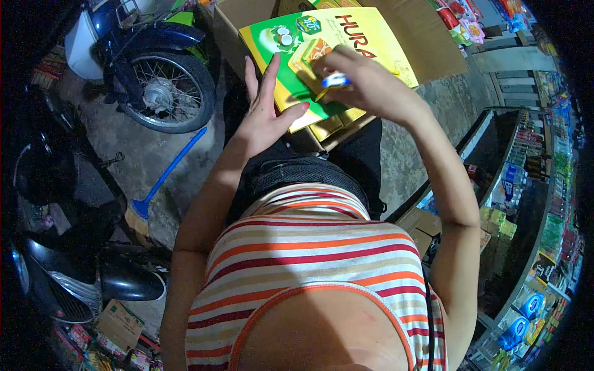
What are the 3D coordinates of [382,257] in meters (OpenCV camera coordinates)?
(0.083, 0.066, 0.169)

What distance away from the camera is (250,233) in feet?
0.583

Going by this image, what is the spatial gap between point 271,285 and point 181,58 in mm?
744

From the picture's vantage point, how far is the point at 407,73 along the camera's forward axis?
286 millimetres

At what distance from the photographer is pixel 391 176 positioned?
1.131 m

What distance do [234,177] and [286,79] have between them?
0.168 meters

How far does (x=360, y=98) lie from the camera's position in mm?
201

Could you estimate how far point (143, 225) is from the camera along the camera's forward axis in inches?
35.27

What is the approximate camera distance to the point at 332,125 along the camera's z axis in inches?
13.84

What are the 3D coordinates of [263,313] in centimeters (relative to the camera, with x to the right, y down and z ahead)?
(-3.0, 10.2, 13.4)

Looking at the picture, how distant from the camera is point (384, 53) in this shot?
26.7 cm

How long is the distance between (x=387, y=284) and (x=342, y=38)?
374 mm

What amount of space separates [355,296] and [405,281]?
0.187ft

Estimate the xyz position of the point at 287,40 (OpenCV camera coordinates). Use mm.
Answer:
(-19, -241, 235)

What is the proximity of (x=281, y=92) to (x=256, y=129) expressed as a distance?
2.87 inches

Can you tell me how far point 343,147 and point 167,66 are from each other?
70.6 cm

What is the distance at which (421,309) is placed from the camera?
0.134 m

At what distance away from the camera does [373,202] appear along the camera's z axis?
0.502 m
